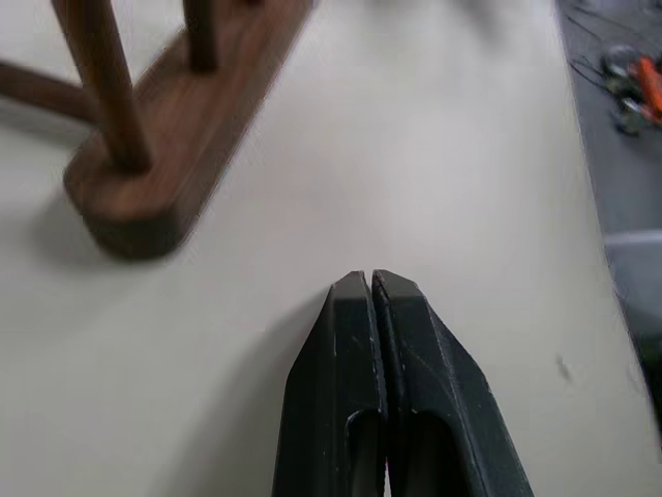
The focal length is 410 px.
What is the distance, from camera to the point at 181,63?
0.366 ft

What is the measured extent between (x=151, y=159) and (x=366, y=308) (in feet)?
0.196

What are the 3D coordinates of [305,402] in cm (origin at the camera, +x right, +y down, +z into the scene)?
(-0.4, 2.3, 6.1)

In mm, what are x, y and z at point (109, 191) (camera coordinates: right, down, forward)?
(-49, -13, 88)

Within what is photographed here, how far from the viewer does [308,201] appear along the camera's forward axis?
118 mm

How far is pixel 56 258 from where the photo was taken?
97mm

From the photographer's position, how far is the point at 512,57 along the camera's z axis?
0.645ft

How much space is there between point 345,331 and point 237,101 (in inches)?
2.95

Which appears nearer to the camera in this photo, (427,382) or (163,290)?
(427,382)

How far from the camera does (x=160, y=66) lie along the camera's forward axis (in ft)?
0.360

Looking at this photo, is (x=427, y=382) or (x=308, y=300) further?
(x=308, y=300)

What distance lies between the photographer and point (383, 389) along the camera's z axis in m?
0.063

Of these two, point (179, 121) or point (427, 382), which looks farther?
point (179, 121)

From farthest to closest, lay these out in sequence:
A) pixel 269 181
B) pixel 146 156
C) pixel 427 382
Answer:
1. pixel 269 181
2. pixel 146 156
3. pixel 427 382

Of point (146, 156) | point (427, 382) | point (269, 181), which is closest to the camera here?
point (427, 382)

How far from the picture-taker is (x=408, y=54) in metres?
0.178

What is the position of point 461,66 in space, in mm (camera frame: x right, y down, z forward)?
(59, -83, 182)

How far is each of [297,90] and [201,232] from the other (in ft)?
0.227

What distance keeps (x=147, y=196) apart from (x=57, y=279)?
3.1 cm

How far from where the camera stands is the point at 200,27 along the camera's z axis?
0.336 feet

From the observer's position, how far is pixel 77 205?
87 millimetres

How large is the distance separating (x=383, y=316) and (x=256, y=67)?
0.088 m

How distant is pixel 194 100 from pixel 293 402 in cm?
8.2
